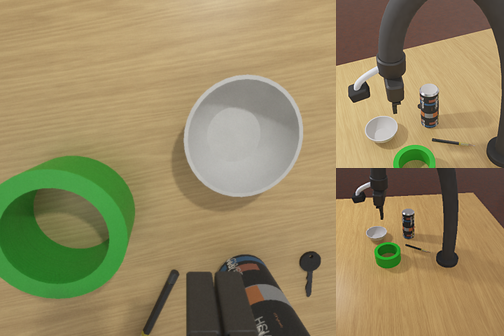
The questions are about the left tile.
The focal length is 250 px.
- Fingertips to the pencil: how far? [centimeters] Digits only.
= 17.7
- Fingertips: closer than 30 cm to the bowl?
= Yep
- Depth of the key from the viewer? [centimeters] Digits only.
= 25.7
